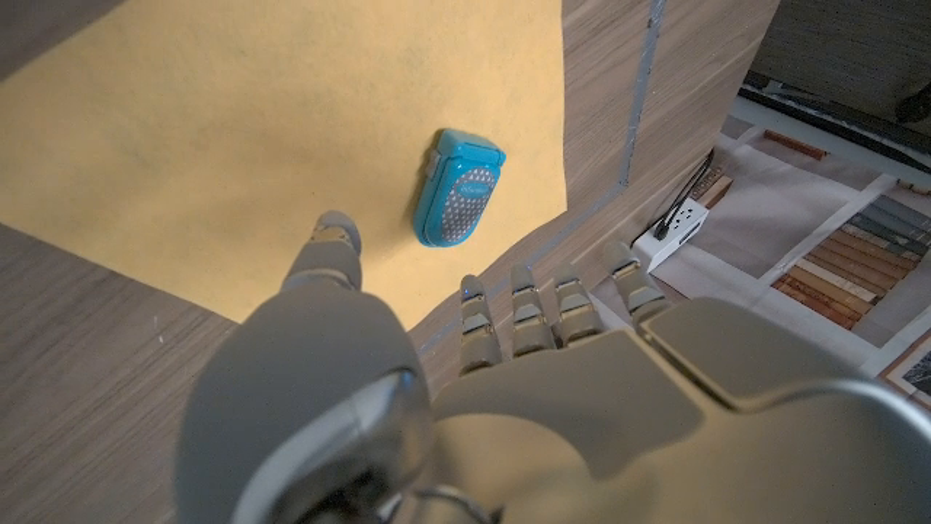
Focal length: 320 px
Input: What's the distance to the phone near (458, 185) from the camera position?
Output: 0.241 m
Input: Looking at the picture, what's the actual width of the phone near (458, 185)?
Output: 0.055 m
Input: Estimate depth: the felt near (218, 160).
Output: 0.169 m
